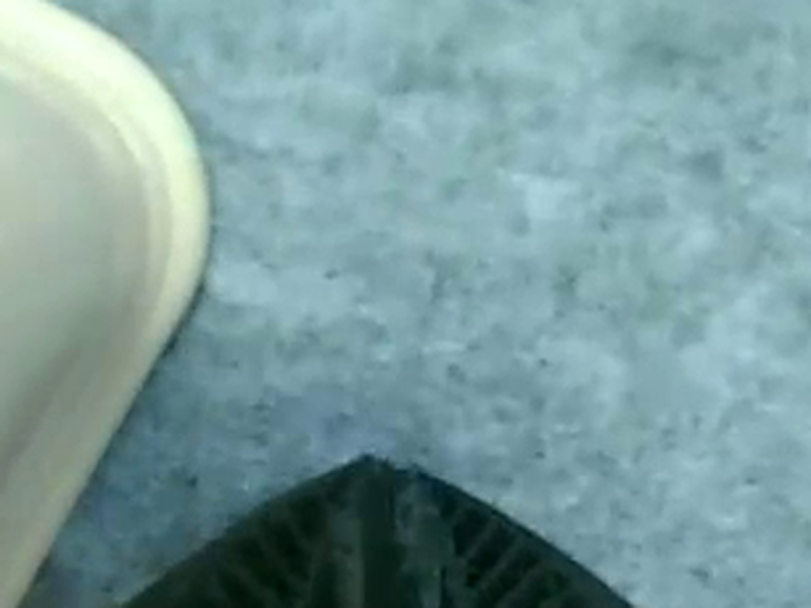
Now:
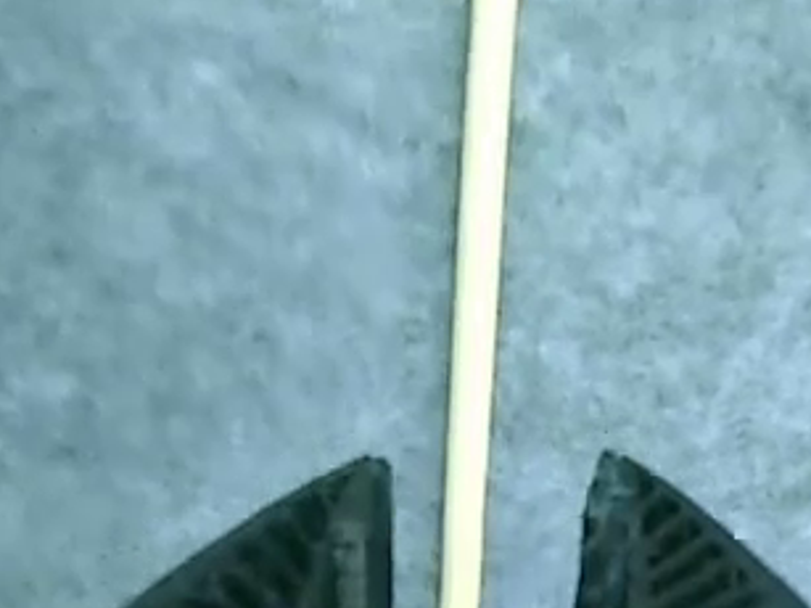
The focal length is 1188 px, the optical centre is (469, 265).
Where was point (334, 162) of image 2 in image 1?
out of view
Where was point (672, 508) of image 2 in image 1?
on the gripper
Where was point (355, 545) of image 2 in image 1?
on the gripper
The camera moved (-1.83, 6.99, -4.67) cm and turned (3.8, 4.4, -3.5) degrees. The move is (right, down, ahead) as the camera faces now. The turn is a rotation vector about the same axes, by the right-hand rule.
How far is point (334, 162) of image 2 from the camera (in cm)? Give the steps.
Match in image 1: out of view, so can't triangulate
Estimated depth ≈ 15.8 cm
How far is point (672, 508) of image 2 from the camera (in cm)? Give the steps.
Match in image 1: it moves with the camera, so can't triangulate
Estimated depth ≈ 11.9 cm
